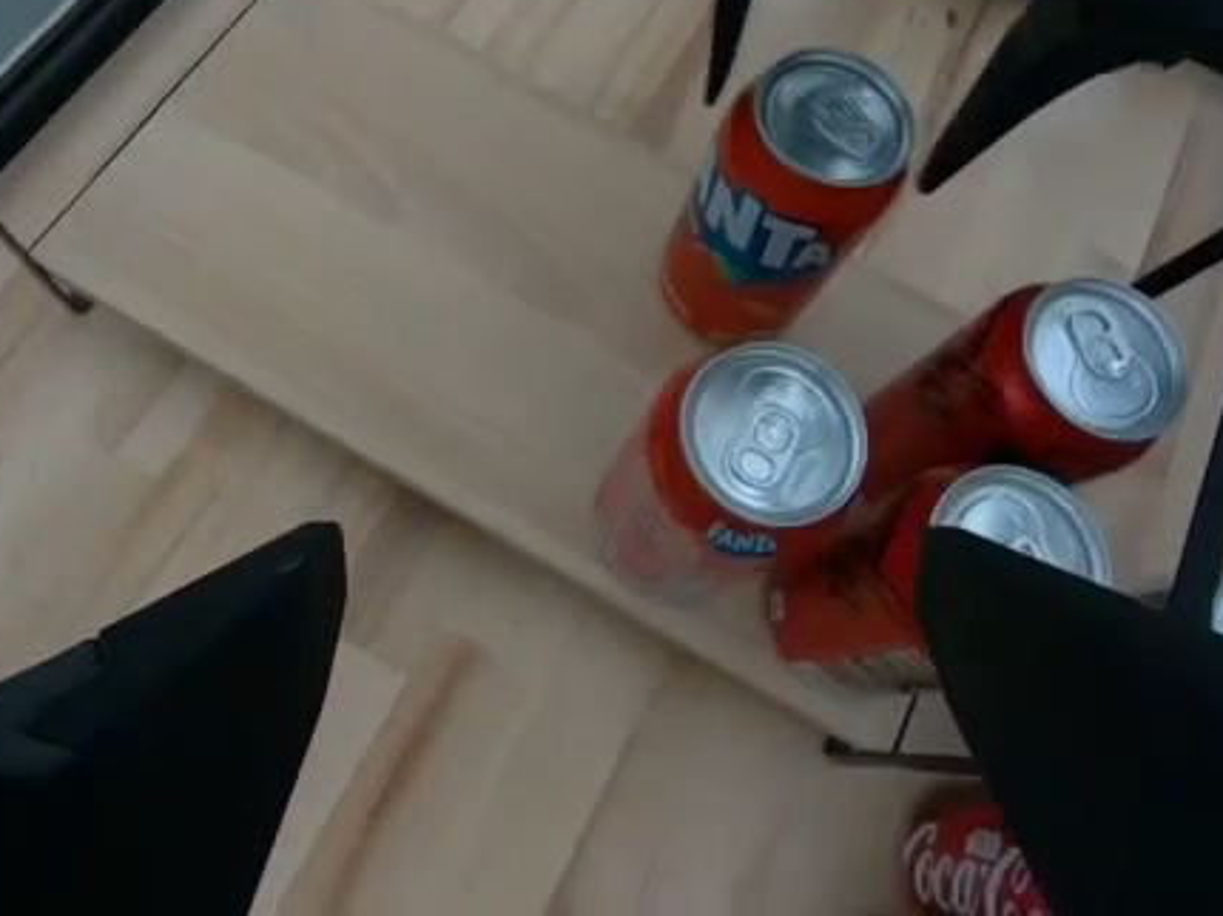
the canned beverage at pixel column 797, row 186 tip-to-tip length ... 12 centimeters
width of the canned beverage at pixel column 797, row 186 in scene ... 6 centimeters
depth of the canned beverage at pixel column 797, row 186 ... 30 centimeters
